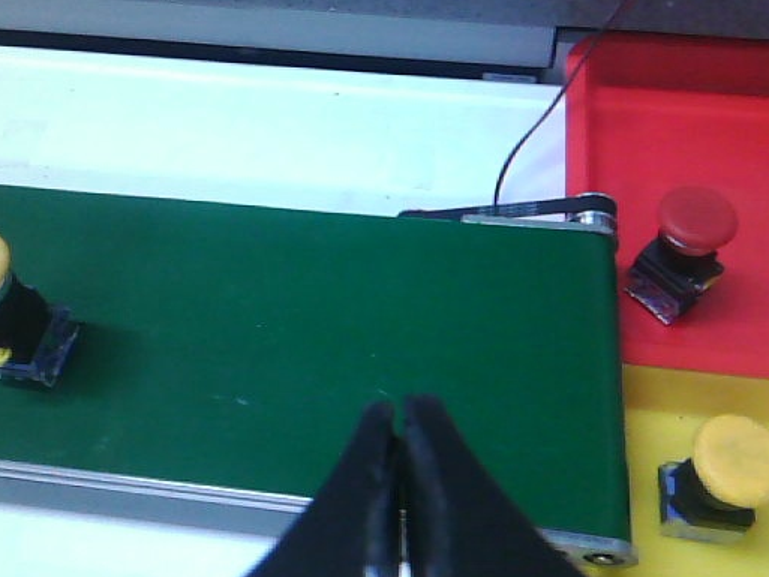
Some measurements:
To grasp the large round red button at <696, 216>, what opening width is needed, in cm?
3.7 cm
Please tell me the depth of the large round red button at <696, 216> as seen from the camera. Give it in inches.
14.3 in
